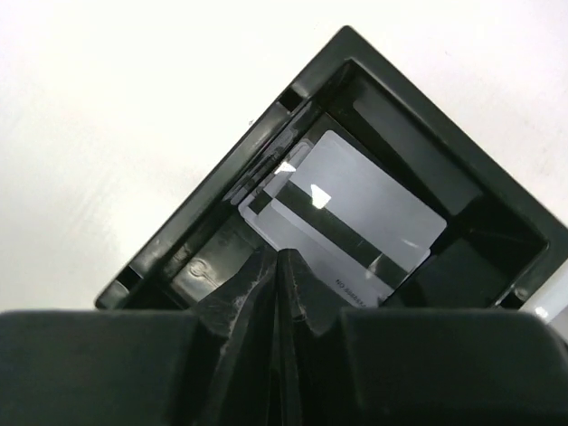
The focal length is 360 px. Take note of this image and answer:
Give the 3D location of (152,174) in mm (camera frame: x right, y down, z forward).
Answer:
(-77, -23, 208)

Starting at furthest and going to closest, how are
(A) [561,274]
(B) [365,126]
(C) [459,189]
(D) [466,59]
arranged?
(D) [466,59] > (B) [365,126] > (C) [459,189] > (A) [561,274]

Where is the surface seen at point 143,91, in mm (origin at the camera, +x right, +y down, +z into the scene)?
(-82, -71, 205)

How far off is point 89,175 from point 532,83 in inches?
10.40

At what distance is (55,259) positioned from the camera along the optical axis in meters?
0.21

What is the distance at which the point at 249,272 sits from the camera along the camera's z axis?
0.11 metres

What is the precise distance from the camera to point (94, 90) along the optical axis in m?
0.20

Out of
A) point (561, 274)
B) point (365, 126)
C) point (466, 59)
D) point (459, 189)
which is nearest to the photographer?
point (561, 274)

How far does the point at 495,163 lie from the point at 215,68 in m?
0.15

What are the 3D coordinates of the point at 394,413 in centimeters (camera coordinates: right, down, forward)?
(0.9, 1.6, 2.8)

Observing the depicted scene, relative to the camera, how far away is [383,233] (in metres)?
0.21

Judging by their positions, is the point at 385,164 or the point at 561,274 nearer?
the point at 561,274

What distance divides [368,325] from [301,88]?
0.12m

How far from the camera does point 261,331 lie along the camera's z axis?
8.5 centimetres

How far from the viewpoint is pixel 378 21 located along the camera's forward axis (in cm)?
20.1

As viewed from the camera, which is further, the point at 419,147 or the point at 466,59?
the point at 466,59

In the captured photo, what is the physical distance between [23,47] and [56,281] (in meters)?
0.14

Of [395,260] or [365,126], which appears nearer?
[365,126]

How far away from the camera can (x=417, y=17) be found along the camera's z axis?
7.92 inches

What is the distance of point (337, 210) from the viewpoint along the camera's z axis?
206mm

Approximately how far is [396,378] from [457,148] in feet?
0.41

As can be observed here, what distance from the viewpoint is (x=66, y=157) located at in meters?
0.21

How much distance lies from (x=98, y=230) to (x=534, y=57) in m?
0.28
